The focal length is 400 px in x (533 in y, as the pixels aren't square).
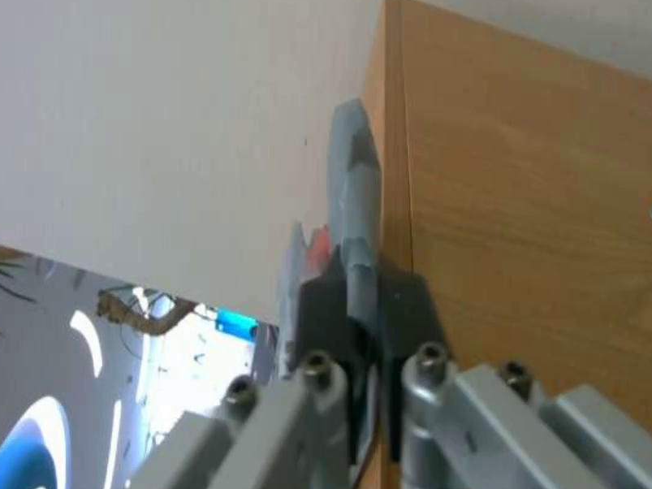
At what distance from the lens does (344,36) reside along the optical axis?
0.369 m

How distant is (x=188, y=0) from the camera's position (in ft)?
1.197

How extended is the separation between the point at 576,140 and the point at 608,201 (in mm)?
40

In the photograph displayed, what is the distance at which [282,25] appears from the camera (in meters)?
0.369

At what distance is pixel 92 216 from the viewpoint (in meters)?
0.532

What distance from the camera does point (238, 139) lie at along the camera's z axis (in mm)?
442

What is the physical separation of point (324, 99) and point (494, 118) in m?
0.206

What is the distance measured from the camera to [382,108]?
22.7cm

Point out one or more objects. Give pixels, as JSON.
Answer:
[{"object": "grey strip", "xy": [355, 182]}]

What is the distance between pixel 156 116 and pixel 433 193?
35.4cm

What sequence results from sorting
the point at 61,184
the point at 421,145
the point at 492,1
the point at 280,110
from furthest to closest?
the point at 61,184, the point at 280,110, the point at 492,1, the point at 421,145

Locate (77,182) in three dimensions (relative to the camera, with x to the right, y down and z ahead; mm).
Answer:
(-315, -59, 501)

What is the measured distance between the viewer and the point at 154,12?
1.226 feet

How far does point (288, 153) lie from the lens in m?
0.444

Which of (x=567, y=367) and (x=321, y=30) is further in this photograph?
(x=321, y=30)

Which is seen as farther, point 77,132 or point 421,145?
point 77,132

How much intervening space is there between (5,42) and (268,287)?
1.187ft

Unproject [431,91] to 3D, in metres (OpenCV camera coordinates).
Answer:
(0.065, -0.070, 0.241)
